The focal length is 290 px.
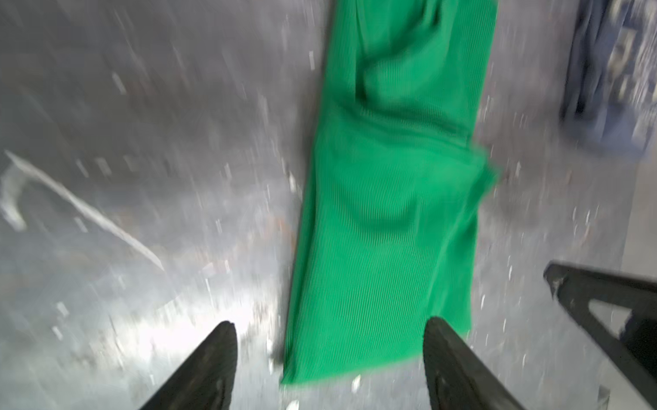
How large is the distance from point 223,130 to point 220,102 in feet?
0.043

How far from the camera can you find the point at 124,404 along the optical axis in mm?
150

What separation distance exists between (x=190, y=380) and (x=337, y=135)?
0.124 m

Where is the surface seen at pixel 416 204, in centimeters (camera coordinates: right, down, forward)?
(5.8, -0.1, 19.2)

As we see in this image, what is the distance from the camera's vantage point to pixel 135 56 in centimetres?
12.5

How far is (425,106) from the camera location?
7.58 inches

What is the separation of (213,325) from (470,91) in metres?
0.227

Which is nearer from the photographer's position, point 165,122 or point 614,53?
point 165,122

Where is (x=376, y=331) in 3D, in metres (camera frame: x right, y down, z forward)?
(0.033, 0.078, 0.203)

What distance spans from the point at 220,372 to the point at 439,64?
8.00 inches

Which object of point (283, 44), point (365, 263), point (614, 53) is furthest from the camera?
point (614, 53)

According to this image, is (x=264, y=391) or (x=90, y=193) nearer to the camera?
(x=90, y=193)

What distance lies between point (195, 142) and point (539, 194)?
35.4 cm

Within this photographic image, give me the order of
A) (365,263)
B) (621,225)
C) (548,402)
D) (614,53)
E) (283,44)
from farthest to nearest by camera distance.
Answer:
(621,225) → (548,402) → (614,53) → (365,263) → (283,44)

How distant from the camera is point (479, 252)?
281mm

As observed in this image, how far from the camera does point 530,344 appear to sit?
1.203 feet

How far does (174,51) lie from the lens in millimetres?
131

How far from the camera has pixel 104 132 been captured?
0.125 metres

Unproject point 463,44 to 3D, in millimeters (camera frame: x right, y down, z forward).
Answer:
(99, -111, 202)

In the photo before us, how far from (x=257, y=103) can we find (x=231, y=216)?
0.195 ft

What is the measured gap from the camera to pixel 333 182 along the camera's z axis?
0.548 feet

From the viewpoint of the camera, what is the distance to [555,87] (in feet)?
1.010
